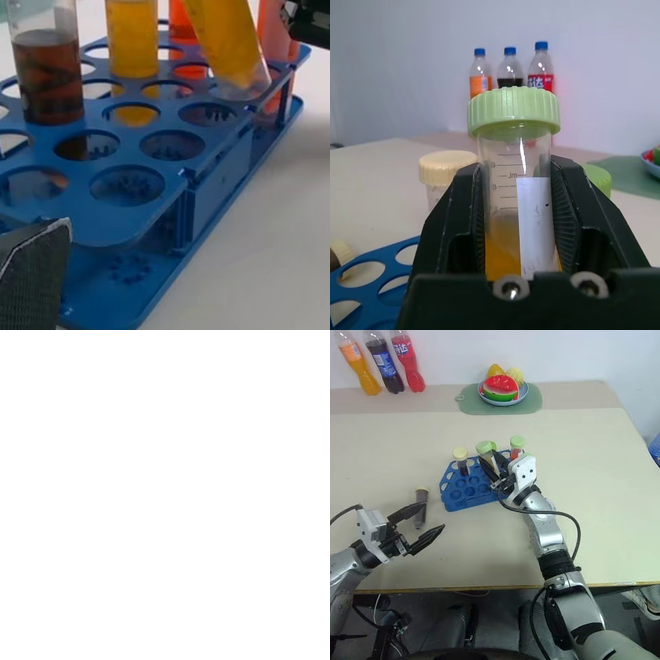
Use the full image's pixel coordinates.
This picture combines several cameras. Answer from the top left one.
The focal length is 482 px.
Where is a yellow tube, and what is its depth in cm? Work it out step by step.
Location: (216, 13)
Opposite edges: (192, 24), (246, 0)
Size in the image = √((246 − 192)² + (24 − 0)²) = 59 px
Actual size ≈ 2.8 cm
Depth = focal length × actual size / size in the image = 482 × 2.8 / 59 = 22.9 cm
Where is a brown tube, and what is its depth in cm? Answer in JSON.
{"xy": [46, 36], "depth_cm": 19.4}
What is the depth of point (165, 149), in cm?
21.5
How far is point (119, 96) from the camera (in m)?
0.247
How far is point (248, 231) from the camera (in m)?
0.228
